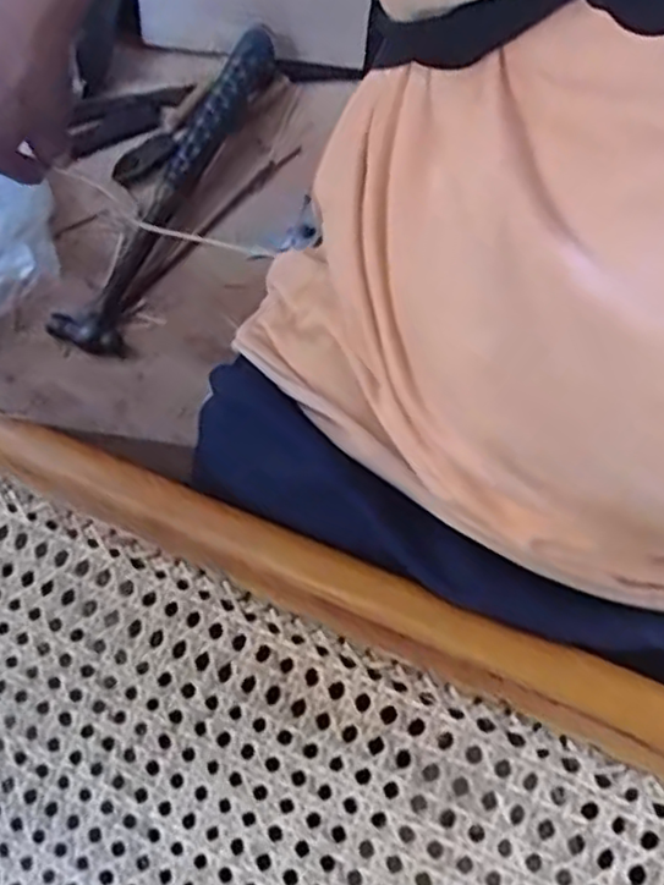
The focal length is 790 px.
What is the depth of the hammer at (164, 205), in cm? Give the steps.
Edges: (275, 56), (78, 347)
Real span across the line of sight ≈ 26.6 cm
Apparent span = √((275 - 78)² + (347 - 56)²) = 351 px
Depth = focal length × real span / apparent span = 790 × 26.6 / 351 = 59.9 cm
